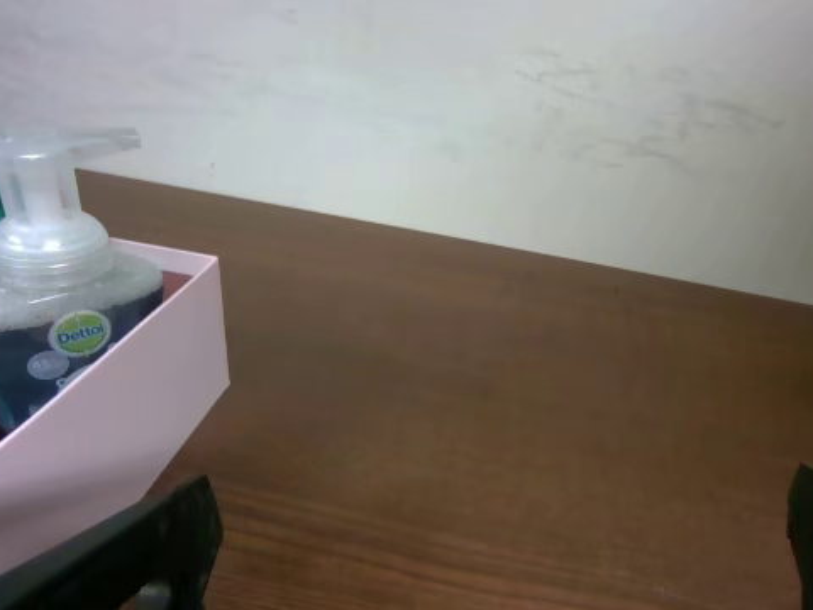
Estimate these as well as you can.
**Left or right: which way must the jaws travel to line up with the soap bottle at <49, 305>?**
Left.

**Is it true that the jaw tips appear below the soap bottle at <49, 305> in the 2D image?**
Yes.

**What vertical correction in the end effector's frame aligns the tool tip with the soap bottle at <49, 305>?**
Down: 1.1 inches.

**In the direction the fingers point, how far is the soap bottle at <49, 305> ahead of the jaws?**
5.6 inches.

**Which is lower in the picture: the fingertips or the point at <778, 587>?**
The point at <778, 587>.

